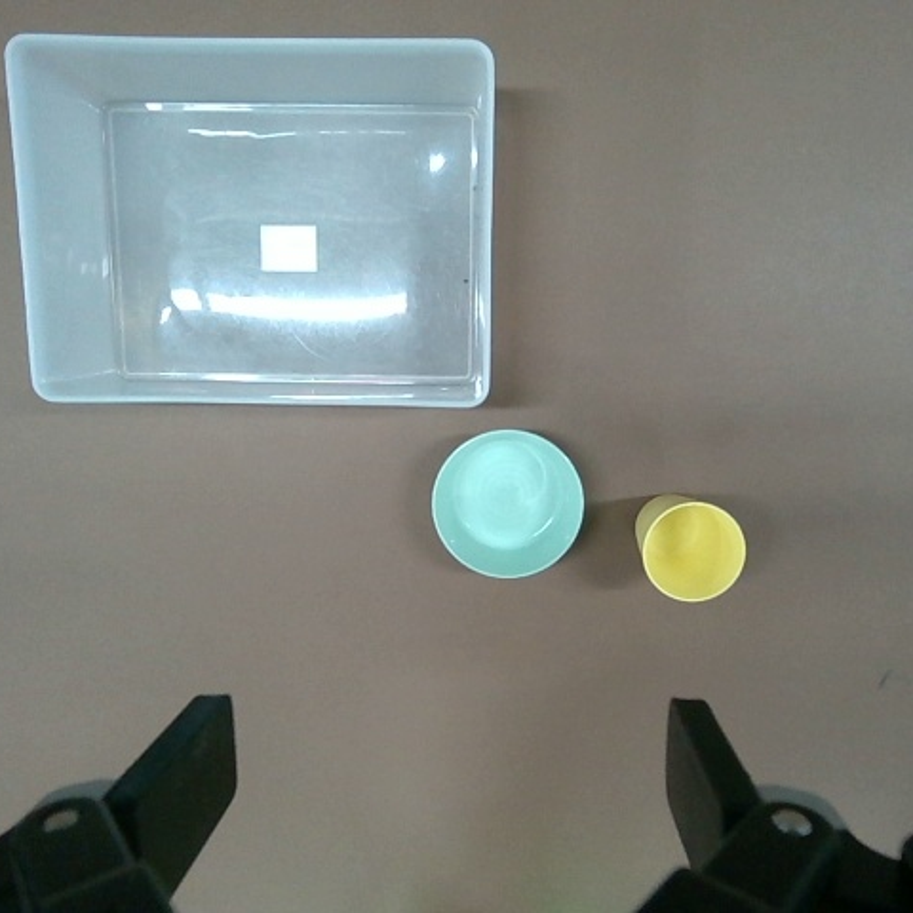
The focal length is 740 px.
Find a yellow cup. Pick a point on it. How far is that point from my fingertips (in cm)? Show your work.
Where the fingertips would meet: pixel (450, 743), depth ≈ 16.4 cm
Yellow cup: pixel (691, 543), depth ≈ 57.3 cm
Ahead = object depth − fingertip depth = 57.3 − 16.4 = 40.9 cm
Right of the fingertips ≈ 16.1 cm
Down from the fingertips ≈ -0.1 cm
Straight-line distance = √(ahead² + right² + down²) = √(40.9² + 16.1² + (-0.1)²) = 44.0 cm
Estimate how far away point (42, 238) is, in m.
0.510
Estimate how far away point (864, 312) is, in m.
0.602
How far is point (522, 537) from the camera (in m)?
0.626
